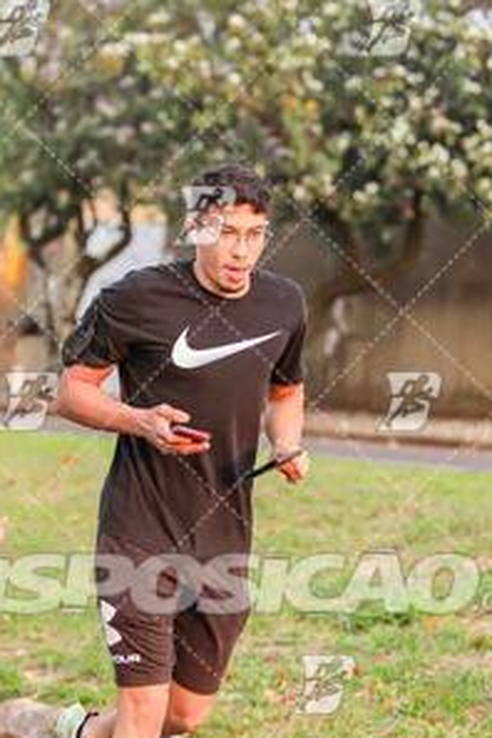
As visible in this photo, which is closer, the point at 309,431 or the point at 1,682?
the point at 1,682

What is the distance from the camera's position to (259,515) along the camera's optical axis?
47.9 feet

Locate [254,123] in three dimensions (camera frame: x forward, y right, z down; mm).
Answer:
(26755, 103, -2952)

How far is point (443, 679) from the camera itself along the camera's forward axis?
31.7ft

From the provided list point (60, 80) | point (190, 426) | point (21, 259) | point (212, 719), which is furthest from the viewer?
point (21, 259)

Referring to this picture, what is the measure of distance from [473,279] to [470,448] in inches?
242

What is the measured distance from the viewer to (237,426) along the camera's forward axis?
6.11 m

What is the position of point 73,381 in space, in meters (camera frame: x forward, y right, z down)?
(6.14, -0.48, 0.03)

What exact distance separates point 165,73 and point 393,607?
16442mm

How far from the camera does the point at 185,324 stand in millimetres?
6041

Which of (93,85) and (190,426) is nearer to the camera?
(190,426)

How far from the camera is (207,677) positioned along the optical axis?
6.32 metres

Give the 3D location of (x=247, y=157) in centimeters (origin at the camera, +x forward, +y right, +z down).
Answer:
(2660, 1, -252)

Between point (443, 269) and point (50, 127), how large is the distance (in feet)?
18.1

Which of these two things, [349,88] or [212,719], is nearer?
[212,719]

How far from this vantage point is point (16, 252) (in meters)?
39.6

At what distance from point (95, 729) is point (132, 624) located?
630mm

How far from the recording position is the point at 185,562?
604 centimetres

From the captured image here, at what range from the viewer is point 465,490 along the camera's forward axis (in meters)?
15.1

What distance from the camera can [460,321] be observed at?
28310 millimetres

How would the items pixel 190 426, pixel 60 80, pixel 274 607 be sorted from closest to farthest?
pixel 190 426
pixel 274 607
pixel 60 80

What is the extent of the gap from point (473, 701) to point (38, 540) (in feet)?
20.1

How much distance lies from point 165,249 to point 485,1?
17.3ft
